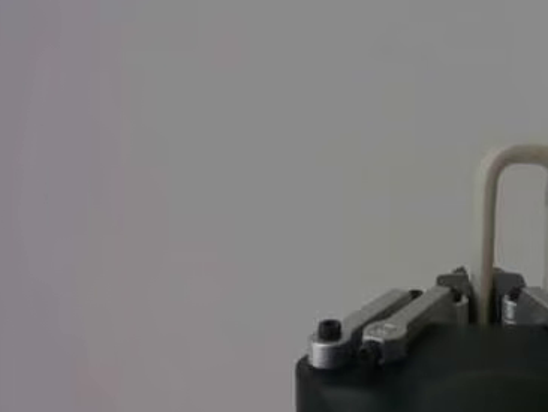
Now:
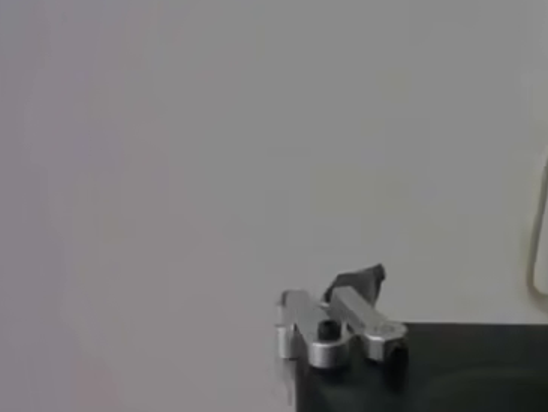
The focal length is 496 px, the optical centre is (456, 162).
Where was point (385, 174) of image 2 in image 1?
[402, 139]
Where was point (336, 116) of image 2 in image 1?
[337, 84]
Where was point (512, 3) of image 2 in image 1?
out of view
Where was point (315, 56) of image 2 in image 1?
[303, 21]
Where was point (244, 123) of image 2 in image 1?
[239, 108]
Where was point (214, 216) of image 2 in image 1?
[225, 213]
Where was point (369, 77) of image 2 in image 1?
[366, 35]
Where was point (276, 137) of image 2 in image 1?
[276, 117]
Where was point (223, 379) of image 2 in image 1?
[265, 385]
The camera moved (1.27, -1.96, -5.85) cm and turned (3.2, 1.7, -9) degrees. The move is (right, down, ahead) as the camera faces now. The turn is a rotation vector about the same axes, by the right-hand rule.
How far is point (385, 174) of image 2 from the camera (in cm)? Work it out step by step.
Same point in image 1: (402, 139)
Lens distortion: small
Without the rotation = (402, 139) rotated by (-3.2, -1.7, 9) degrees = (389, 157)
Parallax in y = 157 − 174 = -17 px
Pixels from centre = 157 − 162 = -5 px
Depth = (focal length × move down − pixels from centre × move ahead) / parallax = (496 × (-1.96) − (-5) × (-5.85)) / (-17) = (-972.16 − 29.25) / (-17) = -1001.41 / (-17) = 58.9 cm
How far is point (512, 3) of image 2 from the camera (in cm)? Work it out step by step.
Same point in image 1: out of view, so can't triangulate
Depth ≈ 62.1 cm
